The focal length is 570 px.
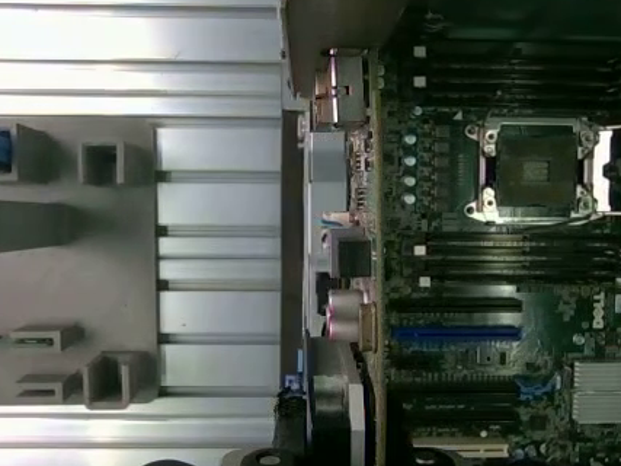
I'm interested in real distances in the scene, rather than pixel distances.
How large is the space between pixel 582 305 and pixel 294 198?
22.0 cm

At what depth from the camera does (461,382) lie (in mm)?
409

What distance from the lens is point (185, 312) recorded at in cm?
42.2

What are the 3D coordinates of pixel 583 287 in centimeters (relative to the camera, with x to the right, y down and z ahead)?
(19.6, 3.9, 40.8)

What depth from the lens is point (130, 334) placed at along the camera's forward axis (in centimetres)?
41.7

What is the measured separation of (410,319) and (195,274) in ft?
0.523

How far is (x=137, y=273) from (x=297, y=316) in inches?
4.74

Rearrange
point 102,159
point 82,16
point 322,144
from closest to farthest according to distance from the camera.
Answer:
point 322,144
point 102,159
point 82,16

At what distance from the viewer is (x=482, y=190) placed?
0.400 meters

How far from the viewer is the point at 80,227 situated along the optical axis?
41.3cm

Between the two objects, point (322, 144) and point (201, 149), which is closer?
point (322, 144)

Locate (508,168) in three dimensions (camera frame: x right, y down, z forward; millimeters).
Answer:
(139, -46, 403)

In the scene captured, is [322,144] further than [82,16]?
No

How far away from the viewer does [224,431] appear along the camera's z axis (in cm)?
42.4

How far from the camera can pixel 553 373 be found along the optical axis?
0.410m

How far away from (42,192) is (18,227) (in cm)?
8.4

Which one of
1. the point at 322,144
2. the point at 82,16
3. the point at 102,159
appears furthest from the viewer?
the point at 82,16

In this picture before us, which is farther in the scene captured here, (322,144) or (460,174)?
(460,174)

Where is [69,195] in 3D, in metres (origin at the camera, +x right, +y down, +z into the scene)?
(-0.174, -0.027, 0.412)

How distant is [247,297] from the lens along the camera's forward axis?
1.384 feet

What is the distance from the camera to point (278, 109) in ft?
1.370

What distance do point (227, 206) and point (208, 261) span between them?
0.043 metres

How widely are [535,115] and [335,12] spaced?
13.25 inches
